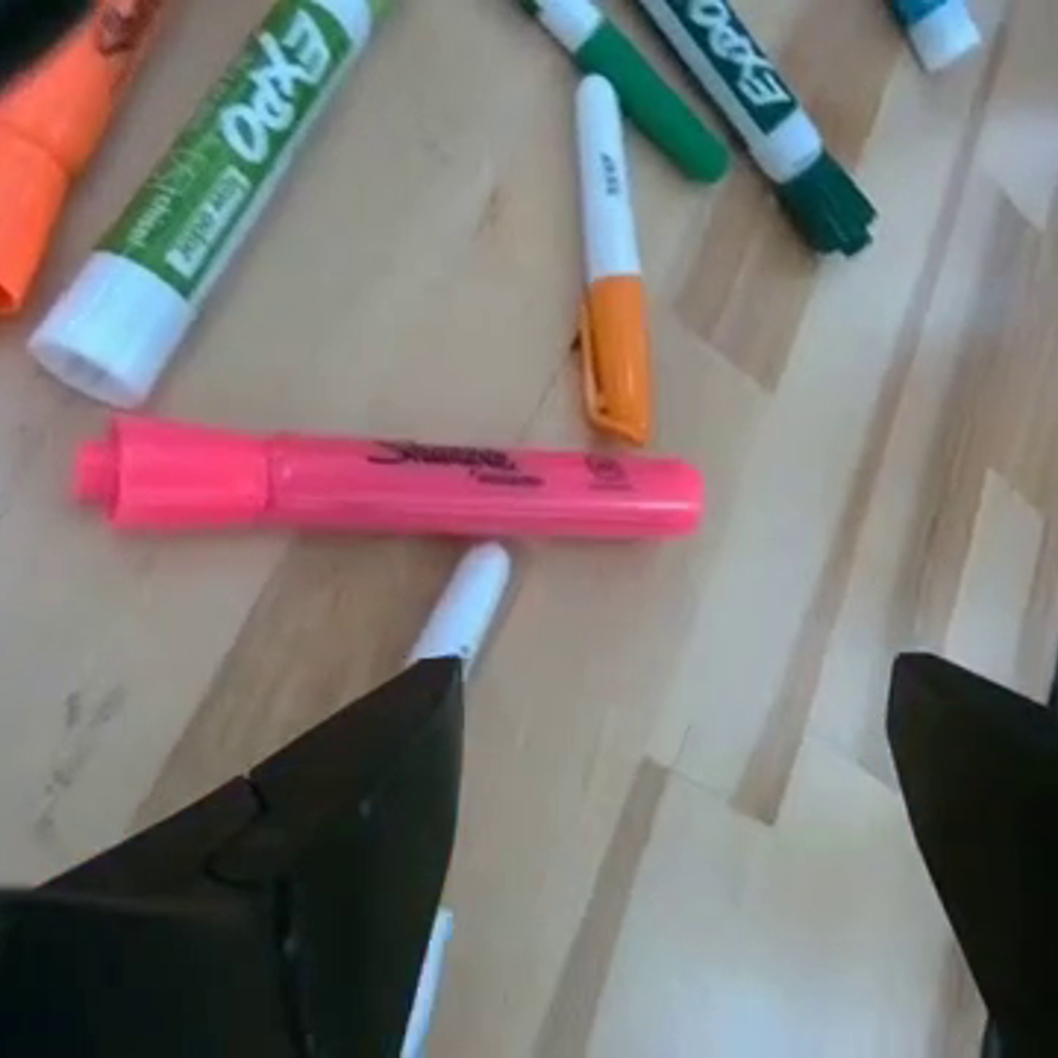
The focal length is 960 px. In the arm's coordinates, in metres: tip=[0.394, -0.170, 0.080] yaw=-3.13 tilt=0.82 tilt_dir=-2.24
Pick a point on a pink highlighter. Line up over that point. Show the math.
Pink highlighter: pixel (389, 483)
Spot straight below the gripper: (400, 735)
Gap right in the picture: about -0.012 m
Gap up in the picture: about 0.043 m
Picture right, in the arm's axes = (cos(yaw), sin(yaw)) = (cos(-3.13), sin(-3.13)) = (-1.000, -0.012)
Picture up, in the arm's axes = (-sin(yaw), cos(yaw)) = (0.012, -1.000)
Move = gap right * picture right + gap up * picture up = -0.012 * (-1.000, -0.012) + 0.043 * (0.012, -1.000) = (0.013, -0.043) m
New position = tip + move = (0.394, -0.170) + (0.013, -0.043) = (0.407, -0.213) m
Distance to move = sqrt(0.013^2 + (-0.043)^2) = 0.045 m
Lined up to begin with (within 0.02 m)? 0.045 >= 0.02, so no
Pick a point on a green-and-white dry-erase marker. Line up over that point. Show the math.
Green-and-white dry-erase marker: pixel (213, 186)
Spot straight below the gripper: (400, 735)
Gap right in the picture: about -0.047 m
Gap up in the picture: about 0.087 m
Picture right, in the arm's axes = (cos(yaw), sin(yaw)) = (cos(-3.13), sin(-3.13)) = (-1.000, -0.012)
Picture up, in the arm's axes = (-sin(yaw), cos(yaw)) = (0.012, -1.000)
Move = gap right * picture right + gap up * picture up = -0.047 * (-1.000, -0.012) + 0.087 * (0.012, -1.000) = (0.048, -0.086) m
New position = tip + move = (0.394, -0.170) + (0.048, -0.086) = (0.442, -0.256) m
Distance to move = sqrt(0.048^2 + (-0.086)^2) = 0.098 m
Lined up to begin with (within 0.02 m)? 0.098 >= 0.02, so no
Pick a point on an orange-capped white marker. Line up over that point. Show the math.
Orange-capped white marker: pixel (609, 268)
Spot straight below the gripper: (400, 735)
Gap right in the picture: about 0.038 m
Gap up in the picture: about 0.104 m
Picture right, in the arm's axes = (cos(yaw), sin(yaw)) = (cos(-3.13), sin(-3.13)) = (-1.000, -0.012)
Picture up, in the arm's axes = (-sin(yaw), cos(yaw)) = (0.012, -1.000)
Move = gap right * picture right + gap up * picture up = 0.038 * (-1.000, -0.012) + 0.104 * (0.012, -1.000) = (-0.037, -0.104) m
New position = tip + move = (0.394, -0.170) + (-0.037, -0.104) = (0.357, -0.274) m
Distance to move = sqrt((-0.037)^2 + (-0.104)^2) = 0.110 m
Lined up to begin with (within 0.02 m)? 0.110 >= 0.02, so no
